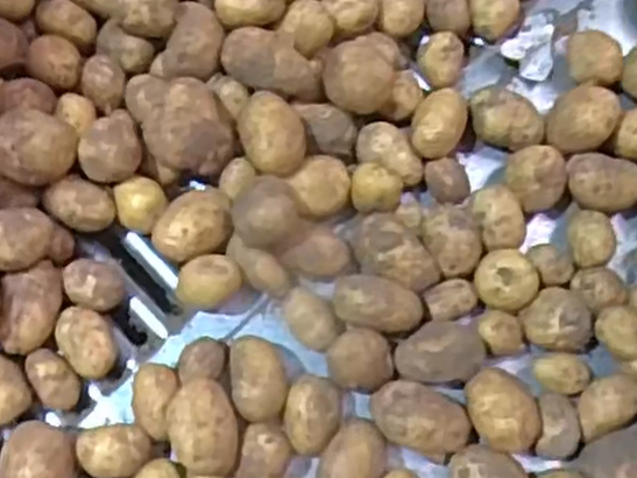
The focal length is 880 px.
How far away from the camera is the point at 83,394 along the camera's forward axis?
0.527 metres

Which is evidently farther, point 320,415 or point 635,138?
point 635,138

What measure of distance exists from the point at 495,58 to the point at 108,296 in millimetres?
318

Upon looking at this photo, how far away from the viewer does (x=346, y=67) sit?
1.863 ft

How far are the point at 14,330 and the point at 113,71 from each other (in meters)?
0.179

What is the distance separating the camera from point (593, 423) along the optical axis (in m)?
0.536

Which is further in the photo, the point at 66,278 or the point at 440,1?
the point at 440,1

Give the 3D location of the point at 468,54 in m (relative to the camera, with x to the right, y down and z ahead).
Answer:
(0.109, -0.134, 0.642)

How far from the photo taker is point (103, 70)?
56.7 centimetres

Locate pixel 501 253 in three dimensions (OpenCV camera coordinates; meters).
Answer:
(0.116, 0.009, 0.564)

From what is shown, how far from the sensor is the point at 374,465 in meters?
0.502

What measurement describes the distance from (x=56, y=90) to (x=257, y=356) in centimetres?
22.3

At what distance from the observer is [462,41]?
636 mm

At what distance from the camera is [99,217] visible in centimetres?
54.5

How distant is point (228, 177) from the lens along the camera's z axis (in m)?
0.570

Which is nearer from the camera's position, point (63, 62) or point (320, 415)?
point (320, 415)

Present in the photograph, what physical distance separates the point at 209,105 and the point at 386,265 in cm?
14.8

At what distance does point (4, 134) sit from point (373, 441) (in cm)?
28.6

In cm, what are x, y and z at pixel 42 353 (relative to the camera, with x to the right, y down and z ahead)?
(-16.6, 6.9, 52.1)

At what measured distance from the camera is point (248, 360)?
508mm

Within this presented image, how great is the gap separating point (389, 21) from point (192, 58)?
0.144 m
